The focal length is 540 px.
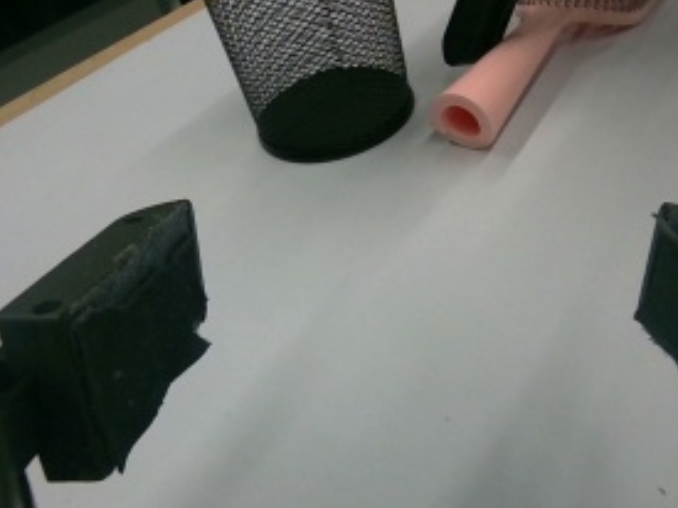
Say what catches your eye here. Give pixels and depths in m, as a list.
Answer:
- cup (314,50): 0.237 m

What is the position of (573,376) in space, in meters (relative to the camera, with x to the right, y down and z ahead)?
(0.067, 0.035, 0.147)

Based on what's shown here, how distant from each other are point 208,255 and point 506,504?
151 mm

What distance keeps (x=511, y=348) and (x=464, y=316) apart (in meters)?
0.019

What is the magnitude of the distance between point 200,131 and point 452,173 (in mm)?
155

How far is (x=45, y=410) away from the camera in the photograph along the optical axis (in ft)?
0.231

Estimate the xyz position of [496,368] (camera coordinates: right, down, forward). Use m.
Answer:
(0.047, 0.034, 0.155)

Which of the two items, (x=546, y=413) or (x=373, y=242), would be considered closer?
(x=546, y=413)

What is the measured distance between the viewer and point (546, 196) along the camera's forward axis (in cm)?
20.2

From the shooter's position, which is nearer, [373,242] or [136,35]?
[373,242]

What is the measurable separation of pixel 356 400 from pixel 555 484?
2.36 inches

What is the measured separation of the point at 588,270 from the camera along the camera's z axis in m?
0.172

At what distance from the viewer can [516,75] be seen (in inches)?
9.28

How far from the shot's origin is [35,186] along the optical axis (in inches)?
12.25

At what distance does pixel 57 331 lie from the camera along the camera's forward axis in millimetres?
66

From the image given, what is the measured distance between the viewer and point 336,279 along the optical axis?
199 mm

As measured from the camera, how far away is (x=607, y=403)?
0.139 meters
